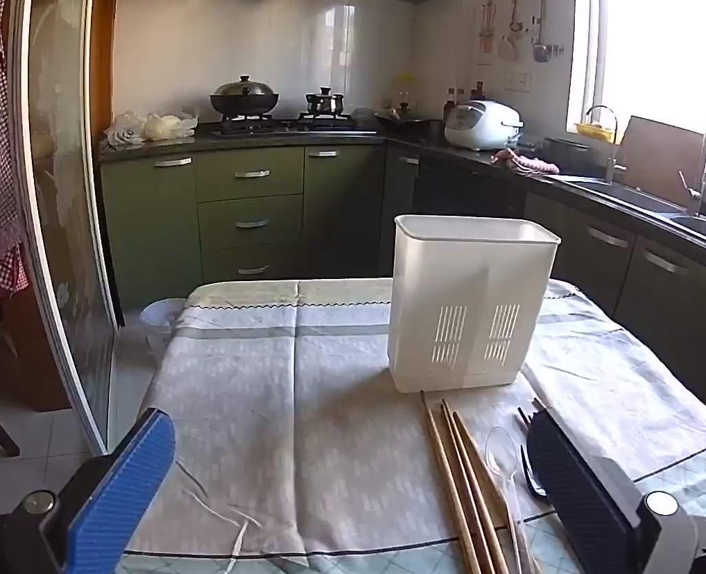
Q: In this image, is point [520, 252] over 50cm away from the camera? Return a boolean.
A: false
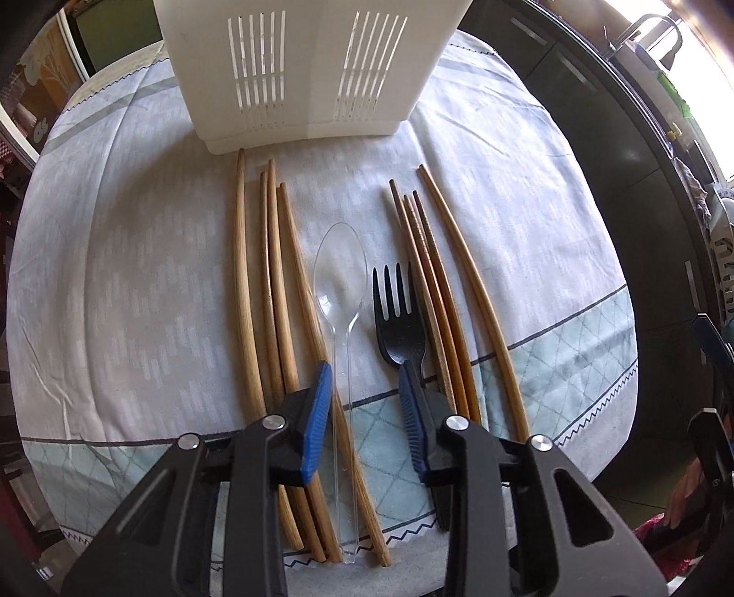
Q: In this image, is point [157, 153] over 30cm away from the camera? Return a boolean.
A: false
